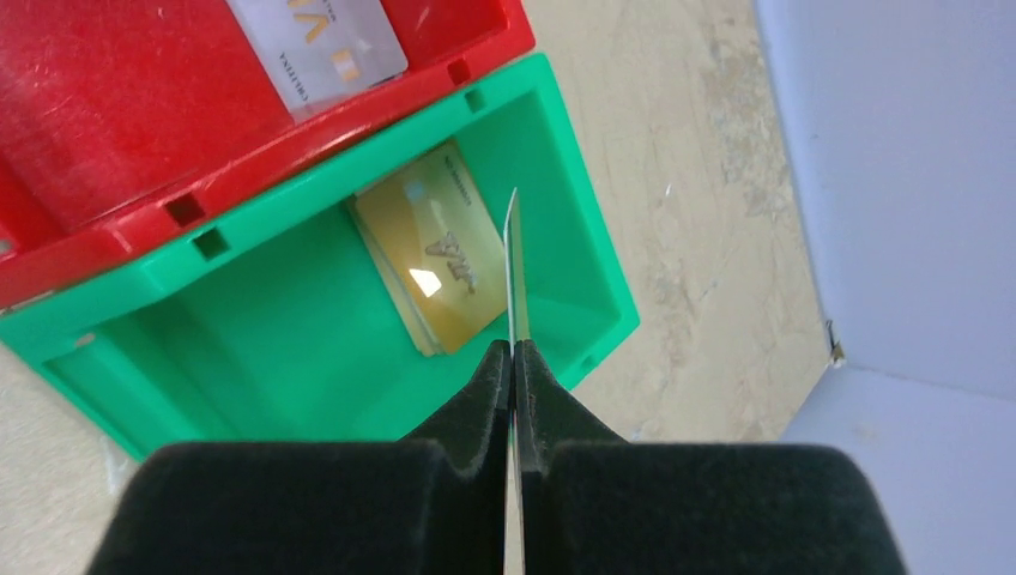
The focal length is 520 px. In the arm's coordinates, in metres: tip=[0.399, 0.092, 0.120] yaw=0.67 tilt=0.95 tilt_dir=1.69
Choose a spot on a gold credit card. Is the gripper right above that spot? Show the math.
Gold credit card: at (421, 212)
Going straight down, the gripper lands at: (374, 303)
Error right in the image ≈ 0.019 m
Error up in the image ≈ 0.040 m
Image right, in the arm's axes = (cos(yaw), sin(yaw)) = (cos(0.67), sin(0.67)) = (0.784, 0.621)
Image up, in the arm's axes = (-sin(yaw), cos(yaw)) = (-0.621, 0.784)
Move = error right × image right + error up × image up = 0.019 × (0.784, 0.621) + 0.040 × (-0.621, 0.784) = (-0.010, 0.043) m
Target = tip + move = (0.399, 0.092) + (-0.010, 0.043) = (0.389, 0.135) m
Distance to move = √((-0.010)² + 0.043²) = 0.044 m
Lined up (within 0.02 m)? 0.044 ≥ 0.02, so no
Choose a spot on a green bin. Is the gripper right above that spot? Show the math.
Green bin: at (234, 340)
Going straight down, the gripper lands at: (374, 303)
Error right in the image ≈ -0.058 m
Error up in the image ≈ -0.010 m
Image right, in the arm's axes = (cos(yaw), sin(yaw)) = (cos(0.67), sin(0.67)) = (0.784, 0.621)
Image up, in the arm's axes = (-sin(yaw), cos(yaw)) = (-0.621, 0.784)
Move = error right × image right + error up × image up = -0.058 × (0.784, 0.621) + (-0.010) × (-0.621, 0.784) = (-0.039, -0.044) m
Target = tip + move = (0.399, 0.092) + (-0.039, -0.044) = (0.360, 0.048) m
Distance to move = √((-0.039)² + (-0.044)²) = 0.059 m
Lined up (within 0.02 m)? 0.059 ≥ 0.02, so no
